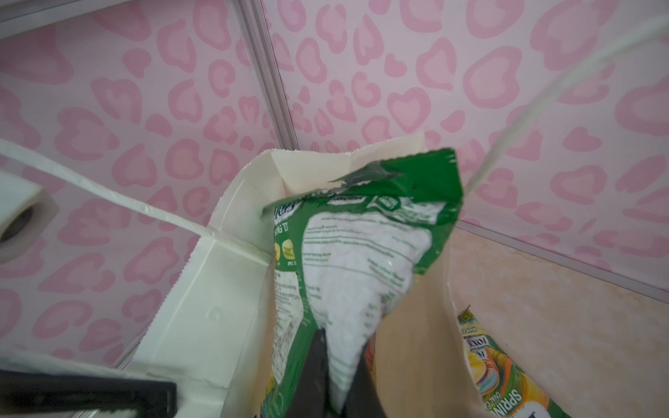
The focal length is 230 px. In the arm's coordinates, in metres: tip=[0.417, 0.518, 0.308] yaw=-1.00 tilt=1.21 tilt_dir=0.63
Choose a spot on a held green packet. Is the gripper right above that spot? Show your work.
Held green packet: pixel (361, 260)
Going straight down, the gripper lands at: (329, 343)
Offset right in the picture: about 0.015 m
Offset up in the picture: about 0.014 m
Picture right, in the arm's axes = (cos(yaw), sin(yaw)) = (cos(-1.00), sin(-1.00)) = (0.540, -0.841)
Picture up, in the arm's axes = (-sin(yaw), cos(yaw)) = (0.841, 0.540)
Move = offset right * picture right + offset up * picture up = 0.015 * (0.540, -0.841) + 0.014 * (0.841, 0.540) = (0.020, -0.005) m
Target = tip + move = (0.417, 0.518) + (0.020, -0.005) = (0.437, 0.513) m
Length of the move = sqrt(0.020^2 + (-0.005)^2) = 0.021 m
Lined up (within 0.02 m)? 0.021 >= 0.02, so no
